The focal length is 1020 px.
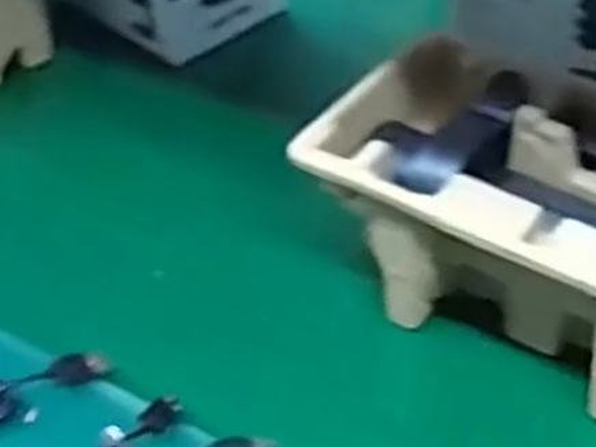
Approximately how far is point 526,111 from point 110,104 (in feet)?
1.38

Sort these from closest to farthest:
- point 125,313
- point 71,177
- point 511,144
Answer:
point 511,144
point 71,177
point 125,313

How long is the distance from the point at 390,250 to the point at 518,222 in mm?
86

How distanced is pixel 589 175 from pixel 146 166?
18.71 inches

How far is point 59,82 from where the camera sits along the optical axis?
0.81 m

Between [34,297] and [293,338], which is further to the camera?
[293,338]

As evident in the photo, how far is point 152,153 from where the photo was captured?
91.4cm

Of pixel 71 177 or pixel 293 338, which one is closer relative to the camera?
pixel 71 177

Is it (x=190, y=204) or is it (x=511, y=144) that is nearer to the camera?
(x=511, y=144)

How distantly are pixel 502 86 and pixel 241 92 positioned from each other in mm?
371

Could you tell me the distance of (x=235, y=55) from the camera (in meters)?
0.87

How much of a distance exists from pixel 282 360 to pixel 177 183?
0.24 metres

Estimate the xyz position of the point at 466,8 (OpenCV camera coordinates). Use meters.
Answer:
(0.121, -0.154, 0.725)

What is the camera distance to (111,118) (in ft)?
2.84

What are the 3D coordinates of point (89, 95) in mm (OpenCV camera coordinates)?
(-165, -103, 838)

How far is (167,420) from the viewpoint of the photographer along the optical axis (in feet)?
1.69

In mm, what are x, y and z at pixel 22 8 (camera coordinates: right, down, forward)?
(-194, -153, 750)

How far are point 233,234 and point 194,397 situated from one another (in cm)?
18.2

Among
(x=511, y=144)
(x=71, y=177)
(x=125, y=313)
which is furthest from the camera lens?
(x=125, y=313)

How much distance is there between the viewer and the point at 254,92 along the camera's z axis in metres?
0.91

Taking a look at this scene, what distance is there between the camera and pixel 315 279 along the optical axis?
1.05 m

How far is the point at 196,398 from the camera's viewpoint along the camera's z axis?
106.5 centimetres

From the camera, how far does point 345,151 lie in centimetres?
53.5
